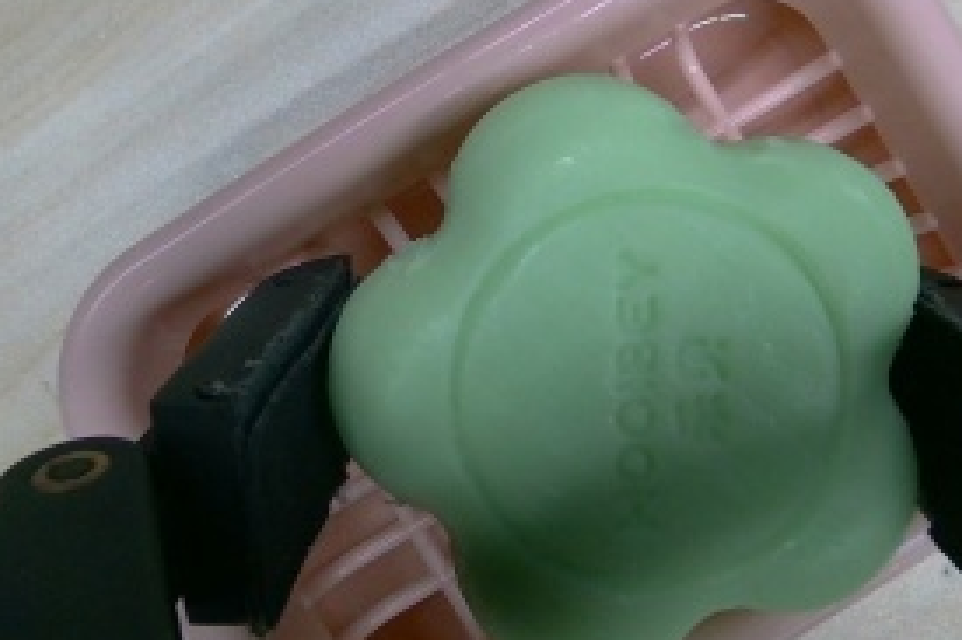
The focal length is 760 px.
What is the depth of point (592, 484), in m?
0.072
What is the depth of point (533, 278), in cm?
7.0
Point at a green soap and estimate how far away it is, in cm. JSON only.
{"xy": [613, 354], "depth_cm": 7.1}
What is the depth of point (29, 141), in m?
0.124
